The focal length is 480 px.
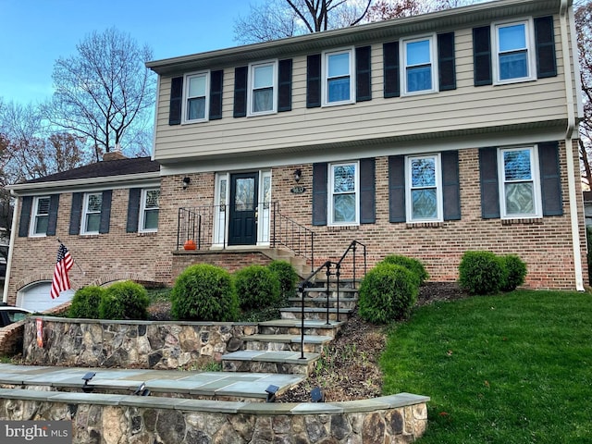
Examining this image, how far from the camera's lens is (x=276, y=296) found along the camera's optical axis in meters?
8.46

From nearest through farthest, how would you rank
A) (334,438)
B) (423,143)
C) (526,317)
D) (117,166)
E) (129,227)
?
1. (334,438)
2. (526,317)
3. (423,143)
4. (129,227)
5. (117,166)

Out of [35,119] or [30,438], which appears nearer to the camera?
[30,438]

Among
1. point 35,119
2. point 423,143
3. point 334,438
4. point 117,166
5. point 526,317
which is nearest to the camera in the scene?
point 334,438

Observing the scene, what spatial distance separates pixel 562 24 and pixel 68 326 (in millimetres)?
10675

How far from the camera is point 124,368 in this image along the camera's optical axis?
271 inches

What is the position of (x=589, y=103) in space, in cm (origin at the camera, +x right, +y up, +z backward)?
(1229, 498, -2022)

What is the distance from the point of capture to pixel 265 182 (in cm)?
1203

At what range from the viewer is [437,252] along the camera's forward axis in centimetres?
1017

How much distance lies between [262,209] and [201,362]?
5.74 m

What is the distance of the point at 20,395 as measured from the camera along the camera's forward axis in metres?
4.89

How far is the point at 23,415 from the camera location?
4852mm

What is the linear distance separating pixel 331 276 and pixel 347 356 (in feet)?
14.0

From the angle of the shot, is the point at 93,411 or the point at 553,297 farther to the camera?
the point at 553,297

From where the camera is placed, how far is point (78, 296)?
816 cm

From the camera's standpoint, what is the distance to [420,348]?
5.96 m

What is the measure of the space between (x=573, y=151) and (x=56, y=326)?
991 cm

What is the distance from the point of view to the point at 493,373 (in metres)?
5.14

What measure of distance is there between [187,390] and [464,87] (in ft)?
27.5

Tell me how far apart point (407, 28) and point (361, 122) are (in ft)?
7.48

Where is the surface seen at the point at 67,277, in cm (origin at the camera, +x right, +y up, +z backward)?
(-493, -118, -1039)

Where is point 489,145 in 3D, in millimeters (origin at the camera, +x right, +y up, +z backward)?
(4053, 1596, -10102)

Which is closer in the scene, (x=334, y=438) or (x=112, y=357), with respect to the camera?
(x=334, y=438)
